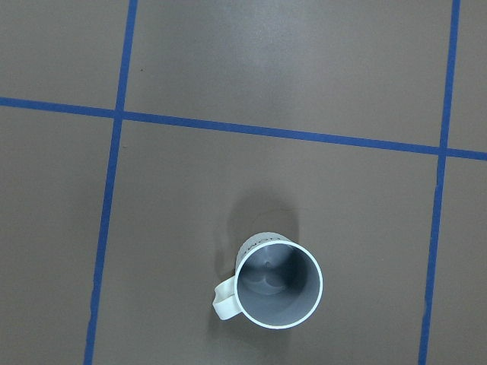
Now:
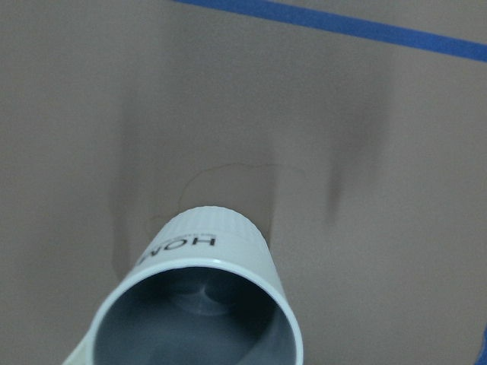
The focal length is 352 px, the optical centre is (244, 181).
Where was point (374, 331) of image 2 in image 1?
[362, 299]
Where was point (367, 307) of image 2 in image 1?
[356, 285]
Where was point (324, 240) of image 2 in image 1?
[328, 247]
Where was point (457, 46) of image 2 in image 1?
[382, 144]
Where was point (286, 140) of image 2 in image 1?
[302, 195]
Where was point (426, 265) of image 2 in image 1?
[385, 257]
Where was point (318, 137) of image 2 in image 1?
[318, 192]
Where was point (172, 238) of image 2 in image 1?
[259, 240]
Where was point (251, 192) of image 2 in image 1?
[287, 223]
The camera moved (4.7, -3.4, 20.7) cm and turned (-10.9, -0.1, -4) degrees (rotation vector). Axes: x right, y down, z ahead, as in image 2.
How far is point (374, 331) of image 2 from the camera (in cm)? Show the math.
In image 1: (362, 299)
Lens distortion: small
Corrected for the turn = (362, 299) rotated by (10.9, 0.1, 4) degrees = (351, 236)
Shift in y = 236 - 331 = -95 px
Pixels from centre = 236 - 181 = 55 px
Depth = (focal length * move down - pixels from centre * move ahead) / shift = (352 * (-3.4) - 55 * 20.7) / (-95) = (-1196.8 - 1138.5) / (-95) = -2335.3 / (-95) = 24.6 cm
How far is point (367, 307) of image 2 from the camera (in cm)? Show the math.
In image 1: (356, 285)
Lens distortion: small
Corrected for the turn = (356, 285) rotated by (10.9, 0.1, 4) degrees = (347, 223)
Shift in y = 223 - 307 = -84 px
Pixels from centre = 223 - 181 = 42 px
Depth = (focal length * move down - pixels from centre * move ahead) / shift = (352 * (-3.4) - 42 * 20.7) / (-84) = (-1196.8 - 869.4) / (-84) = -2066.2 / (-84) = 24.6 cm
